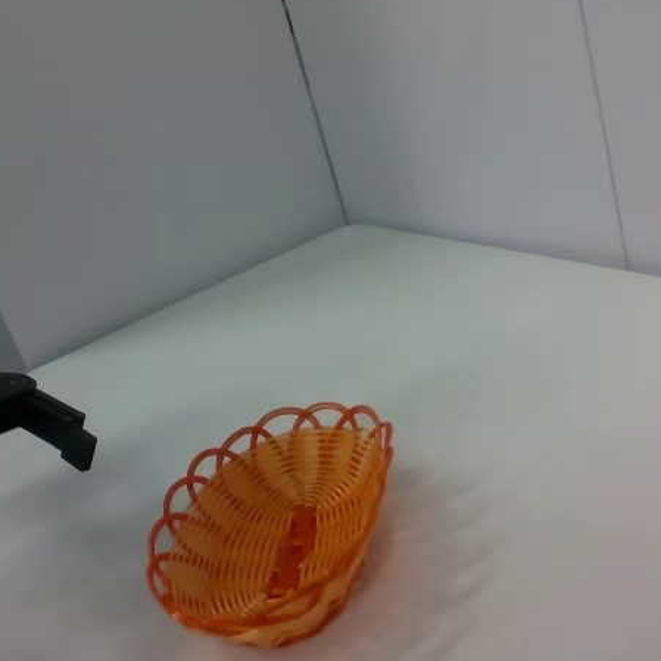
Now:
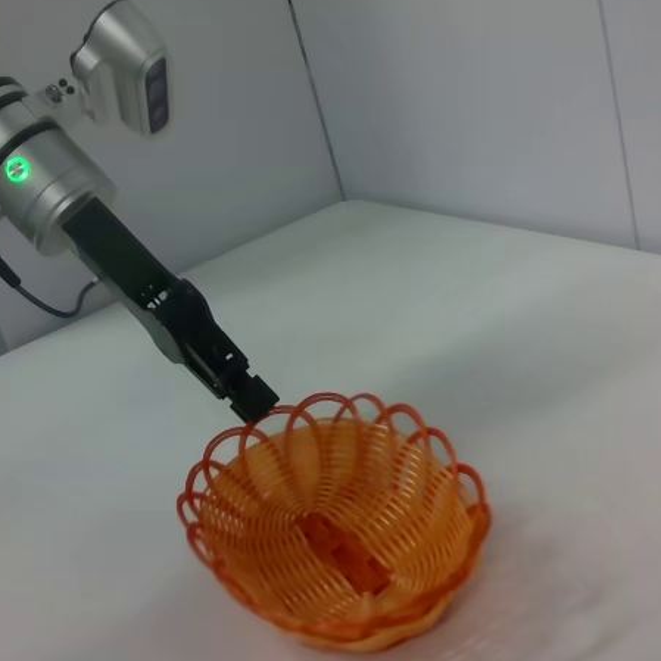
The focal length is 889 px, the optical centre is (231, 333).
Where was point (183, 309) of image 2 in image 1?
moved
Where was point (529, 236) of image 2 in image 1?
[524, 257]
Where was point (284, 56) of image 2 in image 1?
[289, 88]
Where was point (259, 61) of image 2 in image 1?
[265, 92]
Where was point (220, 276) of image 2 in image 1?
[229, 297]
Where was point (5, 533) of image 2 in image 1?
[31, 541]
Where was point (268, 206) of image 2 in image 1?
[274, 231]
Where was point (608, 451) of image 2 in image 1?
[598, 455]
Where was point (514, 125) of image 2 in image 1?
[508, 153]
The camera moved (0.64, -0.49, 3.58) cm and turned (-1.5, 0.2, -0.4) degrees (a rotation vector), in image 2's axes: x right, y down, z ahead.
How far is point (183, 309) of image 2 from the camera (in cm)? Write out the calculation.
In image 1: it moved, so can't triangulate
Depth by eye ≈ 42.3 cm
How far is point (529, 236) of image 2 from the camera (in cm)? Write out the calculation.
In image 1: (524, 257)
Lens distortion: small
Without the rotation = (524, 257) rotated by (1.5, -0.2, 0.4) degrees = (522, 236)
Shift in x = 522 - 529 = -7 px, too small to triangulate
Depth by eye ≈ 73.3 cm
